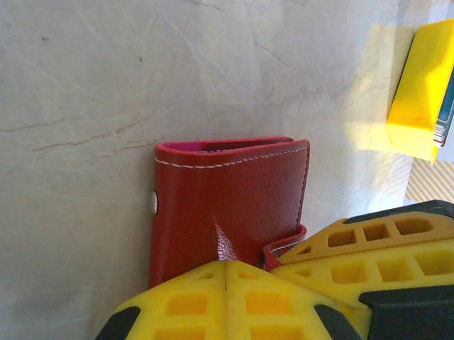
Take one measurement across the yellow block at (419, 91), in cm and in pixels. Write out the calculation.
Real size: about 12.9 cm
Opposite edges: (408, 153), (433, 23)
Size in the image = sqrt((433 - 408)^2 + (153 - 23)^2) = 132 px
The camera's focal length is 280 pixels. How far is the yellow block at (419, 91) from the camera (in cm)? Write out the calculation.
Distance = focal length * real size / size in the image = 280 * 12.9 / 132 = 27.4 cm
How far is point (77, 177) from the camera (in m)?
0.064
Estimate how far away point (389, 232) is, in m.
0.096
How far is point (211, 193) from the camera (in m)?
0.078
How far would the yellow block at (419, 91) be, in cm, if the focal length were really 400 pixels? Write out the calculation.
Distance = focal length * real size / size in the image = 400 * 12.9 / 132 = 39.1 cm
